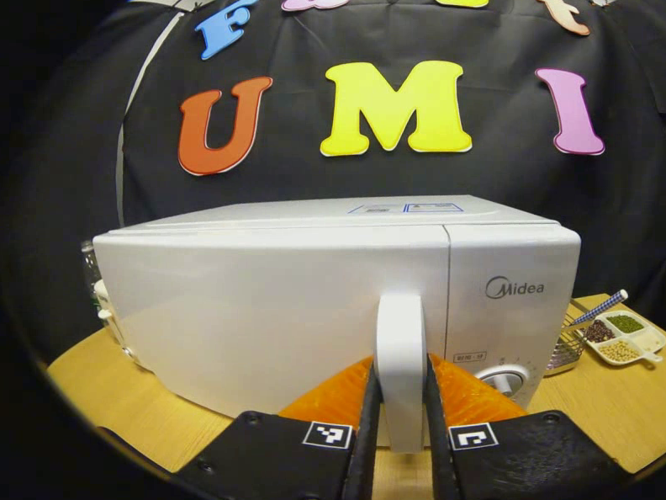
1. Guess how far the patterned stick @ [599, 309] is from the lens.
0.171 m
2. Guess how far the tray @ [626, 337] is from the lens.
0.188 m
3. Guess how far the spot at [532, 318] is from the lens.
0.106 m
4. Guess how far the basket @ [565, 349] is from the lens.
0.210 m
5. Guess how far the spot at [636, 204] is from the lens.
0.346 m
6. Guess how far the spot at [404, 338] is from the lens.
0.103 m
